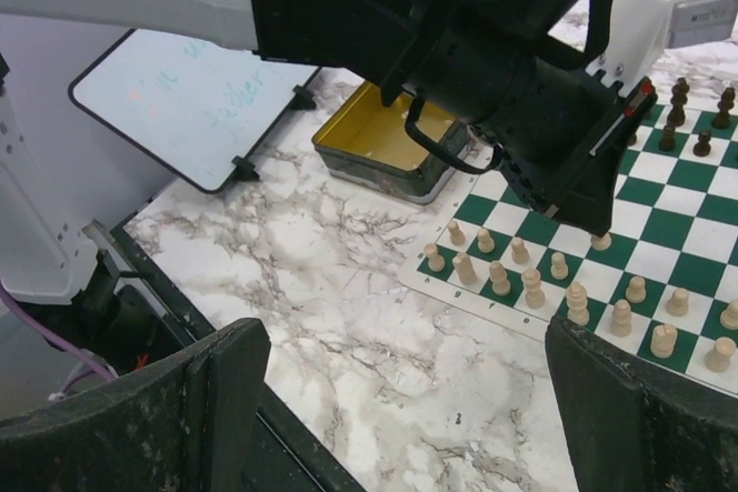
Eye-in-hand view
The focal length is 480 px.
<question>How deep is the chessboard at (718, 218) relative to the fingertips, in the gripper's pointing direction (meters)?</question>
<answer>0.232 m more.</answer>
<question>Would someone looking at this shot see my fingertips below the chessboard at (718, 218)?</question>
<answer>Yes.</answer>
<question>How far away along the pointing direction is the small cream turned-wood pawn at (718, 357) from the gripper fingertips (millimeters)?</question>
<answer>About 92 mm, forward only.</answer>
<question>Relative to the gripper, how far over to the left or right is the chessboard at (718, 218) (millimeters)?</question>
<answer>276 mm right, more or less.</answer>
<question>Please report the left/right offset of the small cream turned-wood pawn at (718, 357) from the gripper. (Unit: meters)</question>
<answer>My estimate is 0.222 m right.</answer>
